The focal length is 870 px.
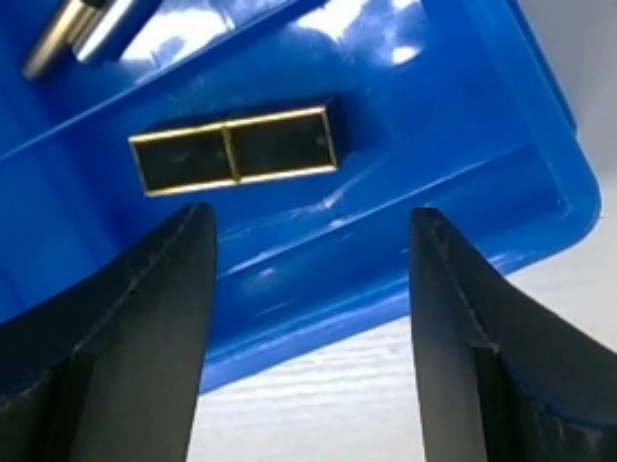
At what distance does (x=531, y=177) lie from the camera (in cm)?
27.2

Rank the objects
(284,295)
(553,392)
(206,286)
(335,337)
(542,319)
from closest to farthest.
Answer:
(553,392)
(542,319)
(206,286)
(335,337)
(284,295)

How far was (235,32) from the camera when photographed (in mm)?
304

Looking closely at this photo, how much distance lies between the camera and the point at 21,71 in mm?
330

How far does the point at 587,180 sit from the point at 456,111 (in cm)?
8.8

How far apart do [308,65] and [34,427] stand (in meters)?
0.25

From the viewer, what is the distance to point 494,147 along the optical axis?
0.980ft

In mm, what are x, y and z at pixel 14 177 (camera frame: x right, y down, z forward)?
(-105, -19, 313)

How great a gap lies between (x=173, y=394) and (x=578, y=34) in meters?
0.21

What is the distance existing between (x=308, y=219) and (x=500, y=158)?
76 millimetres

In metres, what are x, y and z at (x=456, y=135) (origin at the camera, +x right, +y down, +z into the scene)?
(0.052, -0.033, 0.301)

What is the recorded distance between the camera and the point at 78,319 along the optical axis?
9.7cm

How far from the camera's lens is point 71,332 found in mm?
93

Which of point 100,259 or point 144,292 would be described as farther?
point 100,259

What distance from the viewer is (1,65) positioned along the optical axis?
1.069ft

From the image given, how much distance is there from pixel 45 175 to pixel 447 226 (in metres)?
0.23

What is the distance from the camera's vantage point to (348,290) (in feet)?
0.87

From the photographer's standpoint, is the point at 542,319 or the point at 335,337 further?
the point at 335,337

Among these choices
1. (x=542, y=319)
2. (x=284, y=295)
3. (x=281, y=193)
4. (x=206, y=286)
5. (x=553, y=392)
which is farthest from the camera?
(x=281, y=193)

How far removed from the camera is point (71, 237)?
1.086 feet

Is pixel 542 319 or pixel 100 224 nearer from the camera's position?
pixel 542 319

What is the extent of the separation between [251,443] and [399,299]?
0.15 meters

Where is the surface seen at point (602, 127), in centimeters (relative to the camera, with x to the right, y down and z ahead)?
(10.1, -3.6, 29.2)
